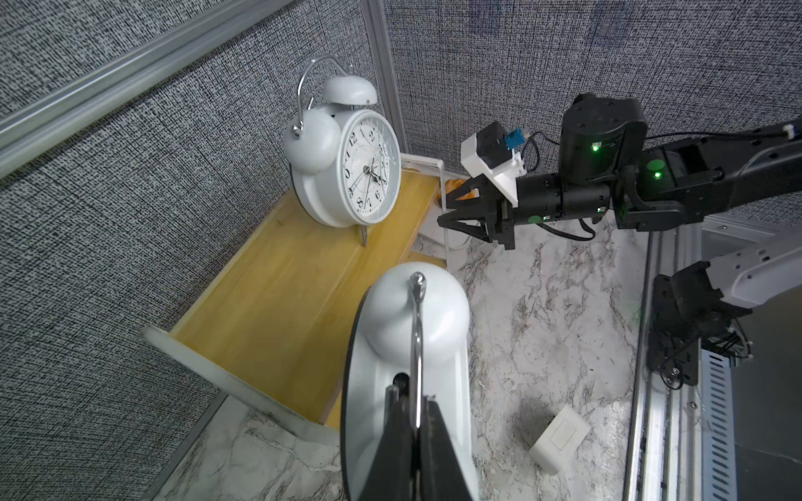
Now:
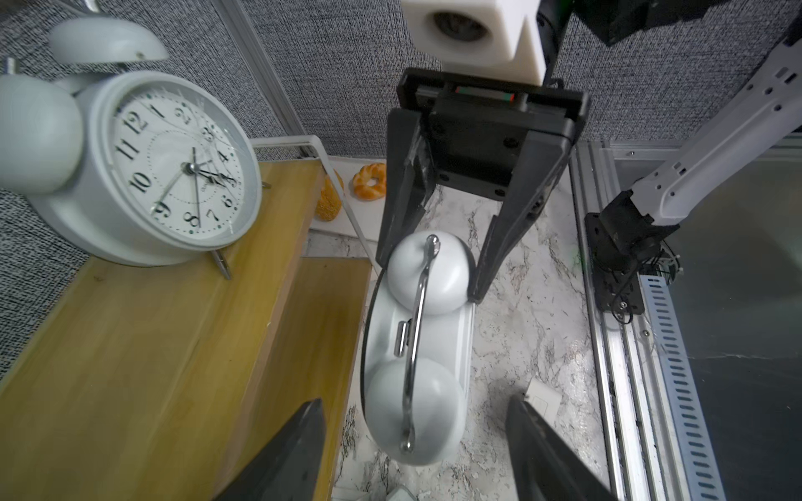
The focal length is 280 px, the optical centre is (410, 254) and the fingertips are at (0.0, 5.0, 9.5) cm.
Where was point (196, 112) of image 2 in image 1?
[378, 134]
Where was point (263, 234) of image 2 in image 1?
[390, 222]
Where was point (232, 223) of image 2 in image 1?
[377, 210]
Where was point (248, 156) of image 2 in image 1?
[397, 167]
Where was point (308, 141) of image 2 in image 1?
[436, 164]
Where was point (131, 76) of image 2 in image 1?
[362, 113]
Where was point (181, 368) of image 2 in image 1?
[330, 295]
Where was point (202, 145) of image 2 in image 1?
[376, 156]
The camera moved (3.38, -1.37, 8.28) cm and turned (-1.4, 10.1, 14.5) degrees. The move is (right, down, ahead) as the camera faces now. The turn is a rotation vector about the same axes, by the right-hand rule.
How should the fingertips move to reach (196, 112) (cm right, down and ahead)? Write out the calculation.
Match in image 1: (378, 134)
Lens distortion: small
Corrected for the turn = (378, 134) rotated by (1.4, -10.1, -14.5) degrees = (294, 139)
Disparity in x = 294 - 196 = 98 px
Pixels from centre = 294 - 410 = -116 px
Depth = (focal length × move right - pixels from centre × move ahead) / disparity = (280 × 3.38 - (-116) × 8.28) / 98 = (946.4 - (-960.48)) / 98 = 1906.88 / 98 = 19.5 cm
Right of the camera ≈ -15.0 cm
Down from the camera ≈ -9.3 cm
From the fingertips = (right, down, depth) - fingertips = (-15.0, -9.3, 19.5) - (0.0, 5.0, 9.5) = (-15.0, -14.3, 10.0) cm
Would closing now pinch that exact spot? no
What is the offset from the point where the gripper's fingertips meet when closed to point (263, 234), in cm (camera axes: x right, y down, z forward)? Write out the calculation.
Match in image 1: (390, 222)
Lens distortion: small
Corrected for the turn = (390, 222) rotated by (1.4, -10.1, -14.5) degrees = (331, 227)
Disparity in x = 331 - 263 = 68 px
Pixels from centre = 331 - 410 = -79 px
Depth = (focal length × move right - pixels from centre × move ahead) / disparity = (280 × 3.38 - (-79) × 8.28) / 68 = (946.4 - (-654.12)) / 68 = 1600.52 / 68 = 23.5 cm
Right of the camera = (x - centre x) × depth / focal length = (263 - 410) × 23.5 / 280 = -12.3 cm
Down from the camera = (y - centre y) × depth / focal length = (234 - 254) × 23.5 / 280 = -1.7 cm
From the fingertips = (right, down, depth) - fingertips = (-12.3, -1.7, 23.5) - (0.0, 5.0, 9.5) = (-12.3, -6.7, 14.0) cm
Would closing now pinch that exact spot? no
